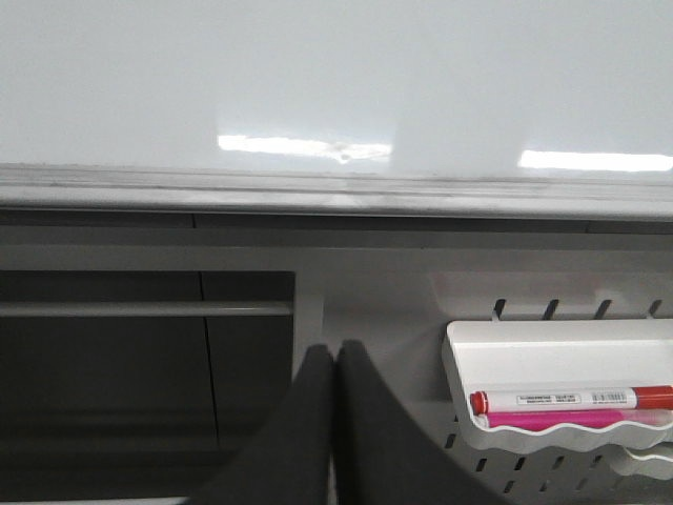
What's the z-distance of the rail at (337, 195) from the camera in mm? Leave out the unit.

257

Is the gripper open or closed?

It looks closed.

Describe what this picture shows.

A dark gripper points toward a glossy whiteboard above a grey metal frame, with a red and white marker and a pink marker lying in a white tray on the right.

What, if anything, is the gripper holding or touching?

The gripper doesn't appear to be holding or touching anything.

